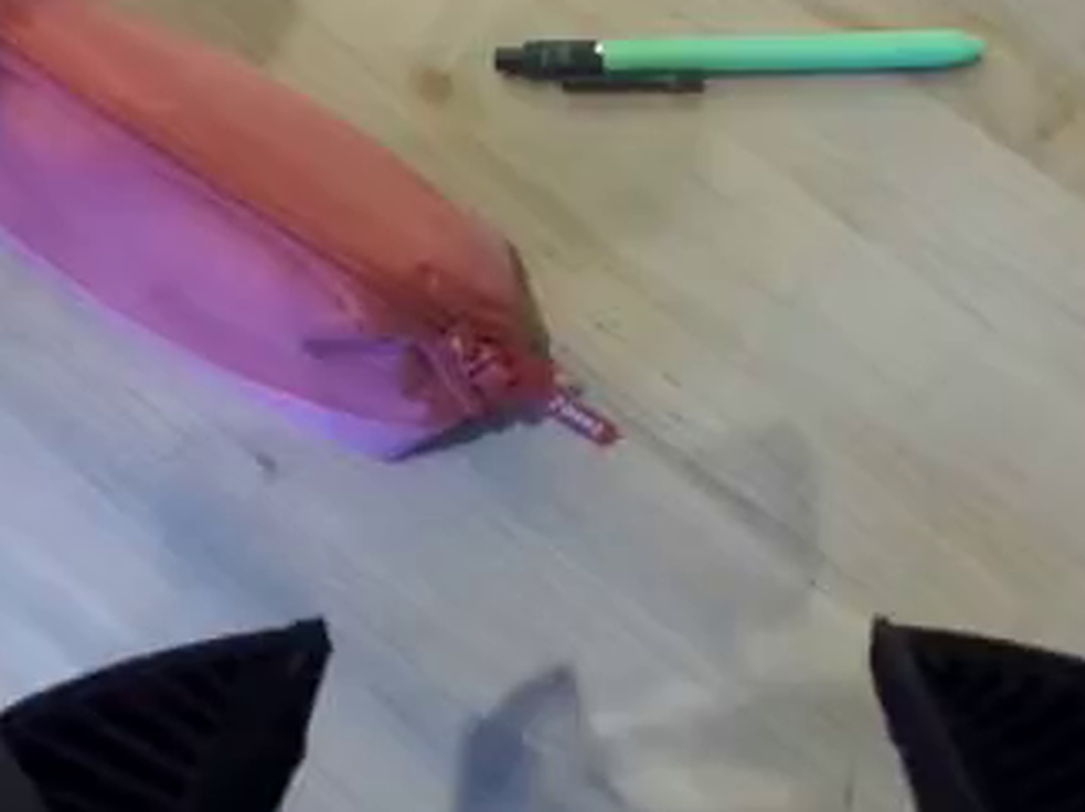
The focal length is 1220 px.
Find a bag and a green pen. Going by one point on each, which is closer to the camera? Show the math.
Bag: at (161, 207), depth ≈ 30.7 cm
Green pen: at (743, 58), depth ≈ 36.8 cm
Compare the depths: 30.7 < 36.8
Closer: bag
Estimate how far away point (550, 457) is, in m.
0.372
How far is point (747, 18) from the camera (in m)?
0.376
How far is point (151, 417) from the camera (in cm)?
38.6
